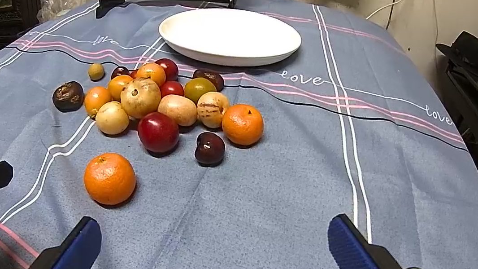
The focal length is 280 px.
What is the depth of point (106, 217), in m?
0.214
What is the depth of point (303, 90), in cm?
37.8
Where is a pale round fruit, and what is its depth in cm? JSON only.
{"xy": [180, 108], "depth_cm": 29.1}
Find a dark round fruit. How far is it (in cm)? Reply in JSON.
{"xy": [67, 98], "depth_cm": 32.3}
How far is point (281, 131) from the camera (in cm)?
30.8
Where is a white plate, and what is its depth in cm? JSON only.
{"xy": [230, 37], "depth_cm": 50.8}
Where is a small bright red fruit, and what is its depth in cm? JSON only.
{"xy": [157, 130], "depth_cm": 26.3}
